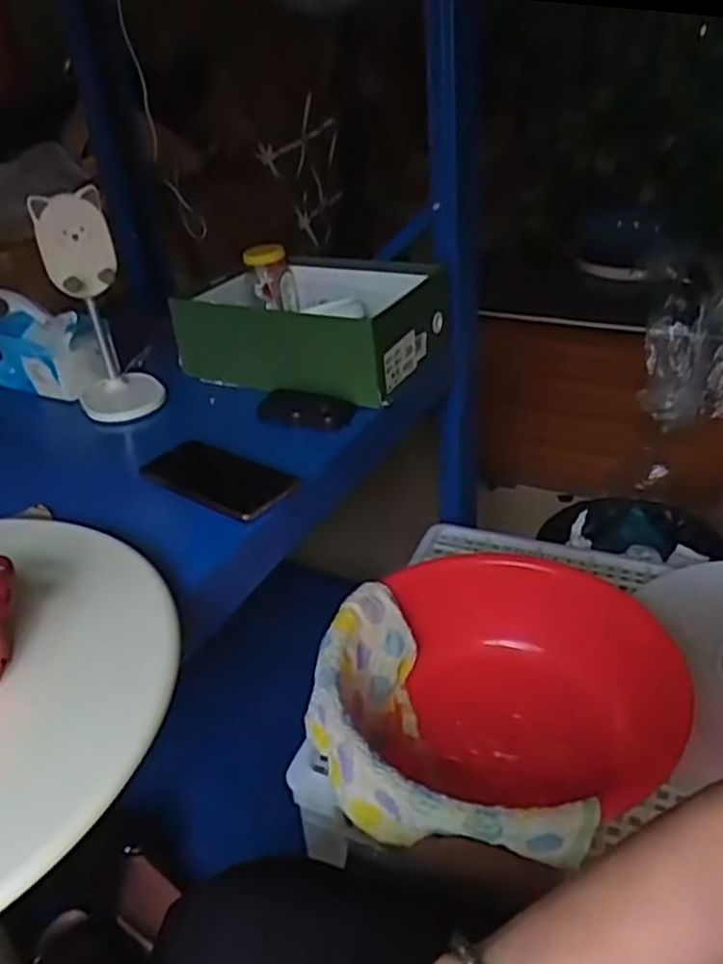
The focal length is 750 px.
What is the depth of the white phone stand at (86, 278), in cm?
88.8
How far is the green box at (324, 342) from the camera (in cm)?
99.2
